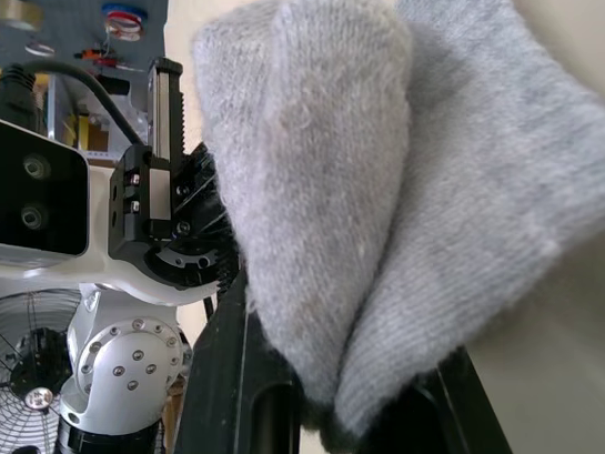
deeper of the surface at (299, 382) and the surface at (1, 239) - The surface at (1, 239).
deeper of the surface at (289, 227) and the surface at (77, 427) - The surface at (77, 427).
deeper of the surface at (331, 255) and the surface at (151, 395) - The surface at (151, 395).
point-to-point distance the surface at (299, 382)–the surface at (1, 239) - 5 inches.
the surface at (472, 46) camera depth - 3 inches.
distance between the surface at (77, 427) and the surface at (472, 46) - 11 inches.
